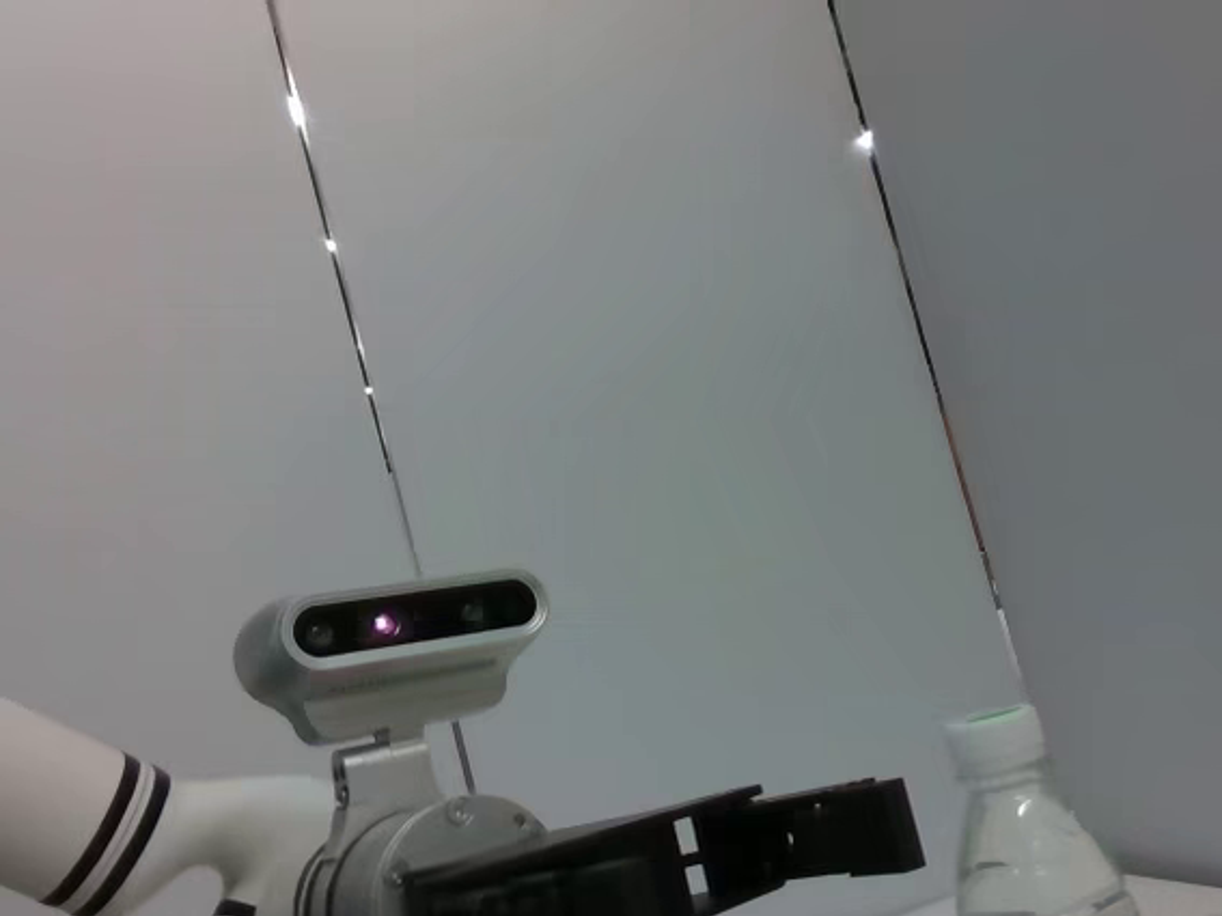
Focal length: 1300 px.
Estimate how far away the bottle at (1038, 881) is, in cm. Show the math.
Actual size ≈ 5.4 cm
Opposite edges: (955, 900), (1113, 865)
Apparent size = √((1113 − 955)² + (900 − 865)²) = 162 px
Depth = focal length × actual size ÷ apparent size = 1300 × 5.4 ÷ 162 = 43.3 cm
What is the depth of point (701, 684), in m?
0.90
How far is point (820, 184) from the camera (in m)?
0.97
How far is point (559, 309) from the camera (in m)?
0.90
